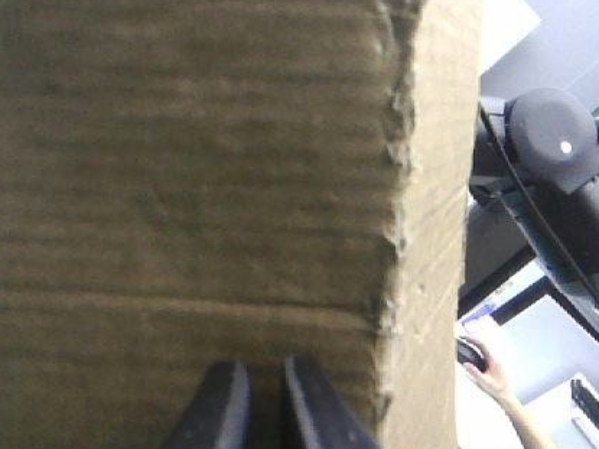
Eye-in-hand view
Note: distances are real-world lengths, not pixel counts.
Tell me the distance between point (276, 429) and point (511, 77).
~2.588 meters.
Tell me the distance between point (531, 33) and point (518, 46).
~0.056 meters.
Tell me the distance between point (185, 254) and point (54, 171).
~0.025 meters.
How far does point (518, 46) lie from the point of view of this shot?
~2.503 meters.
